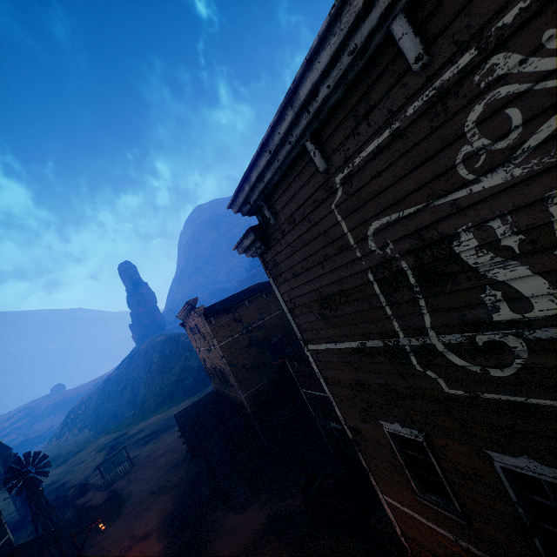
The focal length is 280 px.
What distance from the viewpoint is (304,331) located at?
6.70 metres

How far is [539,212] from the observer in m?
2.46

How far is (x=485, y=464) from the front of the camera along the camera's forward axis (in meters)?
3.97

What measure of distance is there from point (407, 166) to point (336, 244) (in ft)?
5.62

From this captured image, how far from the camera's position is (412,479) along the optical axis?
5.47 meters

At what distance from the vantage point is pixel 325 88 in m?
3.45

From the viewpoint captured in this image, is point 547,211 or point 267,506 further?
point 267,506

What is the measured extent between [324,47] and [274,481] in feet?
69.1

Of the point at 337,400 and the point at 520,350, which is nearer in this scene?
the point at 520,350

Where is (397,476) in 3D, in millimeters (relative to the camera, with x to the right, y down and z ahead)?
(2523, 4205, 5914)

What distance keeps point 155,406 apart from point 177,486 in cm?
4008

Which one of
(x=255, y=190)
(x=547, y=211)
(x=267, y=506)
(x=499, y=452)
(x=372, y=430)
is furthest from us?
(x=267, y=506)

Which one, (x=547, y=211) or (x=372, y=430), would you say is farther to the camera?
(x=372, y=430)

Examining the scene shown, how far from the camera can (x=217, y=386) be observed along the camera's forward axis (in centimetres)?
2661

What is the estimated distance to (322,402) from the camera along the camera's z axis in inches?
558

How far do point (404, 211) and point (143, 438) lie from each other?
2000 inches

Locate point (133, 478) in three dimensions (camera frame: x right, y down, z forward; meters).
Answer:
(-15.11, 20.83, 29.05)

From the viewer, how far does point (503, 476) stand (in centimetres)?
375

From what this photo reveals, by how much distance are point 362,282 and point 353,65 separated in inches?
113

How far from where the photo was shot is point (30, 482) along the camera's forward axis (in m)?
20.4

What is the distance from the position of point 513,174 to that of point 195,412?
2911 centimetres

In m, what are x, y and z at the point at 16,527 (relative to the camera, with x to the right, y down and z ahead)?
(-29.33, 27.96, 31.23)

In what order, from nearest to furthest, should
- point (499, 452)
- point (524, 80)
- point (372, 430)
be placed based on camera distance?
point (524, 80), point (499, 452), point (372, 430)
